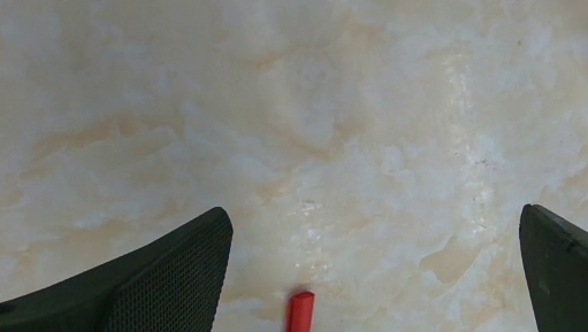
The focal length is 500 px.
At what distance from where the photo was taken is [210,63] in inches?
10.72

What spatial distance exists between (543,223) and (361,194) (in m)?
0.18

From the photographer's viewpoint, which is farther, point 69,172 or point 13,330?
point 69,172

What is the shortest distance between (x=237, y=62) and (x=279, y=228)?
9.6 cm

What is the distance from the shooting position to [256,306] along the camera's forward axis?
0.30 metres

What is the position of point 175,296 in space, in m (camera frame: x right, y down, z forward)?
(-0.025, 0.028, 0.113)

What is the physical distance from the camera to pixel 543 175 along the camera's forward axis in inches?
12.11

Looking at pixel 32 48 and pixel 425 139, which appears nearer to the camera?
pixel 32 48

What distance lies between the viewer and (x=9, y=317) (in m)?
0.08

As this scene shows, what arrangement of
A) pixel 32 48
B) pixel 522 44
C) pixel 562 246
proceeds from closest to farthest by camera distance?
1. pixel 562 246
2. pixel 32 48
3. pixel 522 44

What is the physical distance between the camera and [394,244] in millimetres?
304

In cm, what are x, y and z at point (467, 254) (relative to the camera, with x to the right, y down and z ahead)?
(11.3, 5.8, 31.1)

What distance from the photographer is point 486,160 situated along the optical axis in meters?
0.30

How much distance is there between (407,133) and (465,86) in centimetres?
4.6

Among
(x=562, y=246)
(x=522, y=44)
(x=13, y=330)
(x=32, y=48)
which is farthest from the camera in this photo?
(x=522, y=44)

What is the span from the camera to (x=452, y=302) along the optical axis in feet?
1.04

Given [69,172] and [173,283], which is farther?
[69,172]

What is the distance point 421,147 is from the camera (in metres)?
0.29

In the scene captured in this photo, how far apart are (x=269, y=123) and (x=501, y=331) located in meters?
0.21

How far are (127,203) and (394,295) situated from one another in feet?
0.54

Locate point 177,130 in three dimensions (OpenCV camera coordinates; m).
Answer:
(-0.060, -0.019, 0.277)

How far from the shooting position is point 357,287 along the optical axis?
30.6cm

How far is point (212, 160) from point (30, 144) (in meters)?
0.09
